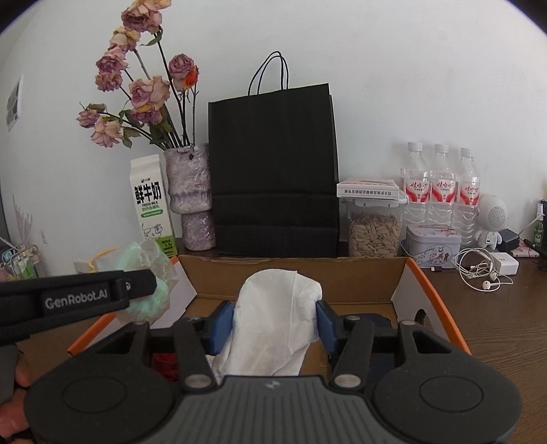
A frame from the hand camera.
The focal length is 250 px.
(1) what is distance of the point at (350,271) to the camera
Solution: The depth is 318 millimetres.
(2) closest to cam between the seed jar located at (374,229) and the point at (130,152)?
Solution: Should be the seed jar located at (374,229).
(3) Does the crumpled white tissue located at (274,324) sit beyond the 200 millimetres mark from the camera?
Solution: No
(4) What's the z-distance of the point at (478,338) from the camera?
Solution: It's about 223 millimetres away.
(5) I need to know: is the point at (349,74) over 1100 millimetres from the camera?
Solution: No
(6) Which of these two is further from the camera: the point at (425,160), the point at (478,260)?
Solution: the point at (425,160)
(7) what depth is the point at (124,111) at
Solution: I'd estimate 460 millimetres.
